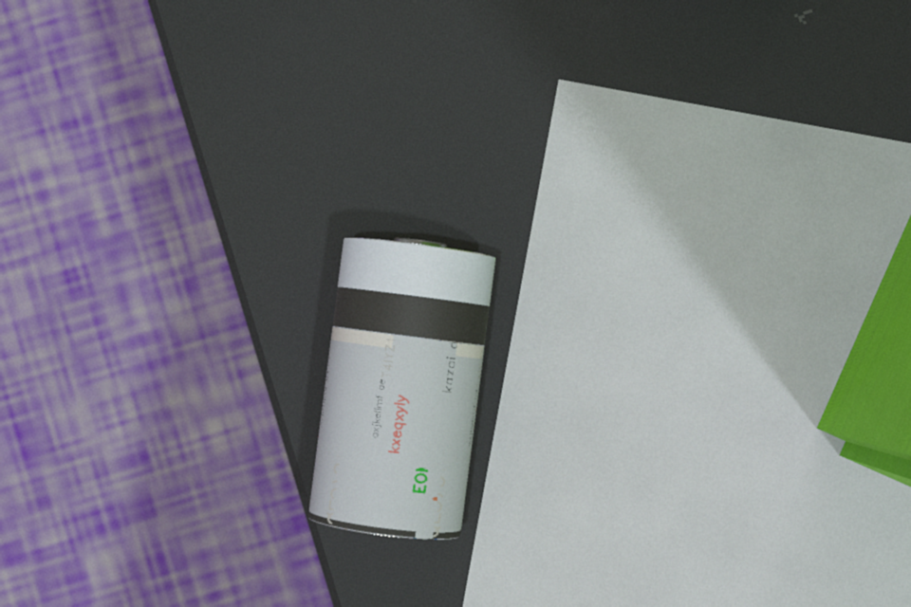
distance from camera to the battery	39 cm
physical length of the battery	6 cm
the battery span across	3 cm
